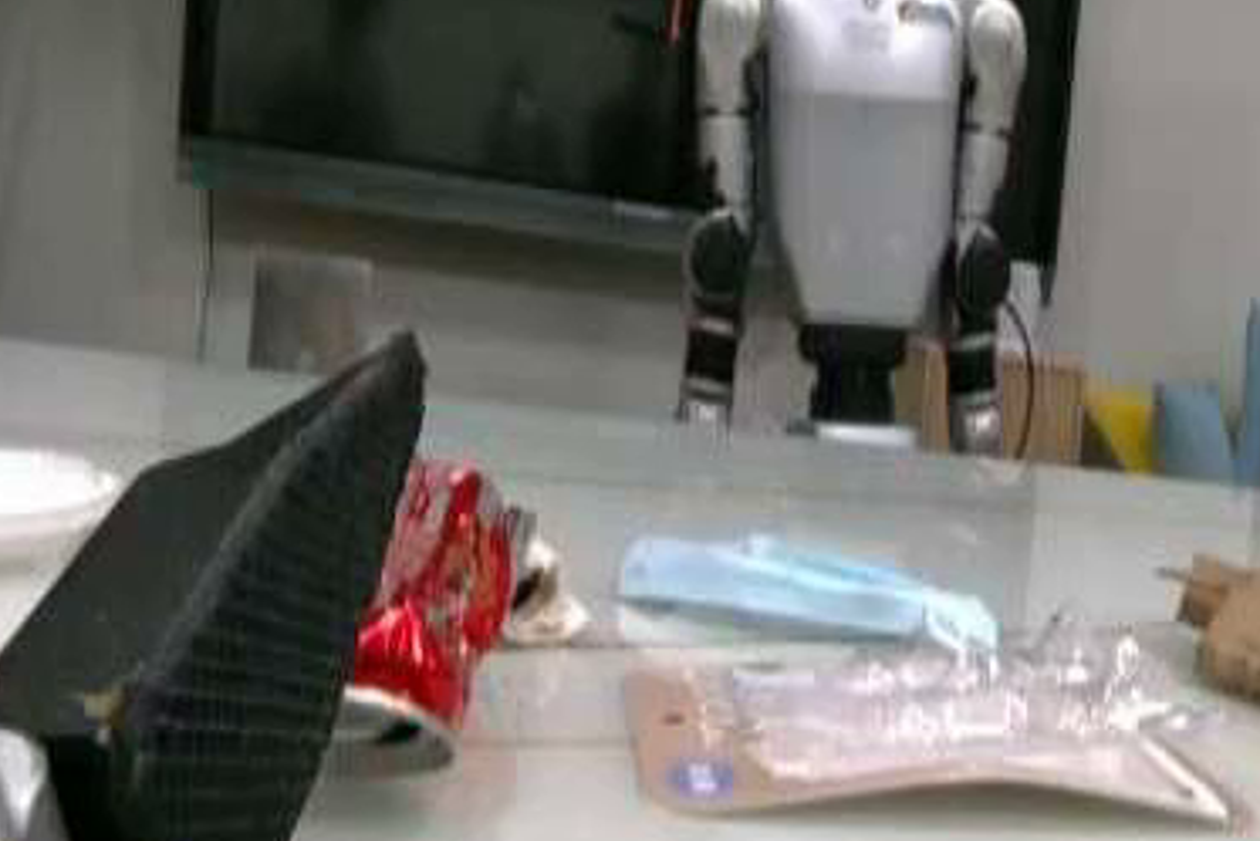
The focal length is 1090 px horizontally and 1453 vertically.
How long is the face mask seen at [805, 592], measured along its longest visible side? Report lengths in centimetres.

That's around 16.8 cm.

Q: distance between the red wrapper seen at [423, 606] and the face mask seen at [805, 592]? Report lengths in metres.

It's about 0.217 m.

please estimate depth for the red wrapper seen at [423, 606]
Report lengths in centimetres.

The camera is 28.0 cm from the red wrapper seen at [423, 606].

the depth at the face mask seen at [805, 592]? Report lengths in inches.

18.5 in, roughly.

